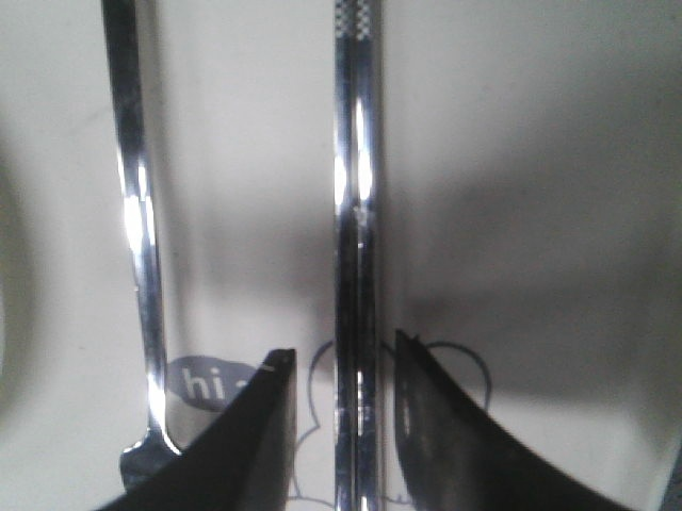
The left/right gap between the gripper fingers and the fork handle at pixel (133, 213) measures five centimetres to the left.
To point right at the chopsticks at pixel (357, 213), I need to shift zero centimetres to the right and four centimetres up.
Measured in the wrist cam image, the fork handle at pixel (133, 213)'s vertical distance from the end effector's aim line is three centimetres up.
